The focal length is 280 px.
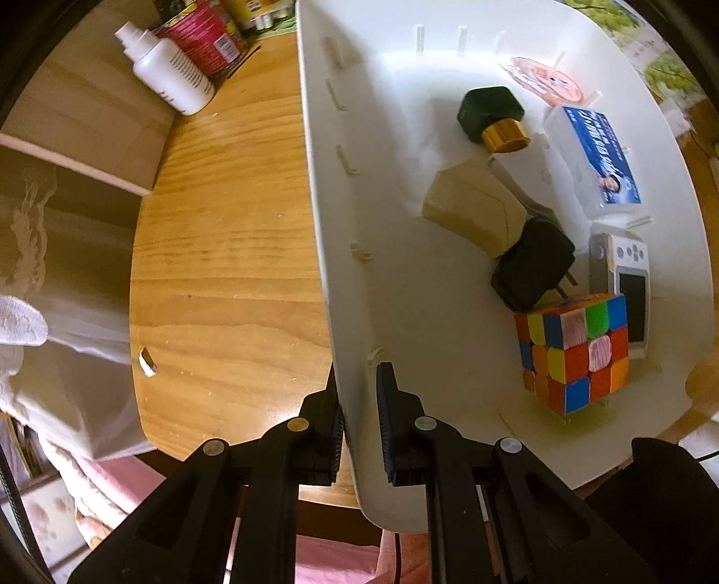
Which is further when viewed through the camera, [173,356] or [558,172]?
[173,356]

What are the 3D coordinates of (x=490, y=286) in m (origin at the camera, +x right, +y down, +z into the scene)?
(0.094, -0.010, 0.183)

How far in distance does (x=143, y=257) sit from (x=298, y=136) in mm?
218

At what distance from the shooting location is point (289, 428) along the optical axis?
75mm

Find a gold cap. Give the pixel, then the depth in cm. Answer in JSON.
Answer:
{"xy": [506, 136], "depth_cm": 15.9}

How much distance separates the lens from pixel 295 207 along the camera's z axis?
0.724ft

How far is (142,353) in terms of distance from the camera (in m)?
0.245

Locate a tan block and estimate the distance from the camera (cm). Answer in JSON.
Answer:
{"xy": [476, 210], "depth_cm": 16.7}

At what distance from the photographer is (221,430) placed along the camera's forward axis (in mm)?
231

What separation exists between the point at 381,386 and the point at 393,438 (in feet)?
0.091

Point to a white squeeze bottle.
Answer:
(166, 72)

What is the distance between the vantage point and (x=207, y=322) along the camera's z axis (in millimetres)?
232

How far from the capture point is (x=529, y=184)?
176mm

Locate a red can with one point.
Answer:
(202, 38)

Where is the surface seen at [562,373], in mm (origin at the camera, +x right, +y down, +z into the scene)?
(121, 44, 129)

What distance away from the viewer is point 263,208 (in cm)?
22.4

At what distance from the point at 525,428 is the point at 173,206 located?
0.387m

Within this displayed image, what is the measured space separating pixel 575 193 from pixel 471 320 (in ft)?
0.495

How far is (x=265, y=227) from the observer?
22.4cm

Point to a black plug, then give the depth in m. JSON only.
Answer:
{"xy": [532, 265], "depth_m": 0.163}

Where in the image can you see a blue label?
(597,162)

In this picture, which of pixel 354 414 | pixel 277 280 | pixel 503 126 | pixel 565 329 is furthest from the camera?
pixel 277 280

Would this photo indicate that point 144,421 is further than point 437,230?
Yes
